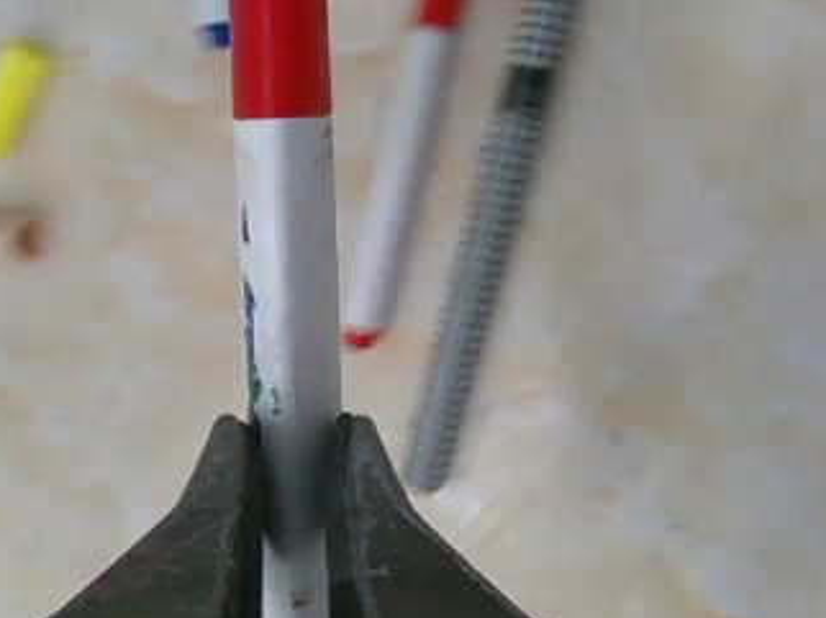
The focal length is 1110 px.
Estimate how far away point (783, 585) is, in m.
0.223
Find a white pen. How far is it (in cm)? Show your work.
Pixel: (288, 283)
Opposite edges: (243, 335), (336, 331)
Apparent span = √((336 − 243)² + (335 − 331)²) = 93 px
Real span ≈ 1.2 cm
Distance = focal length × real span ÷ apparent span = 1110 × 1.2 ÷ 93 = 14.3 cm
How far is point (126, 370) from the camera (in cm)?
28.1
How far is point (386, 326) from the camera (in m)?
0.253
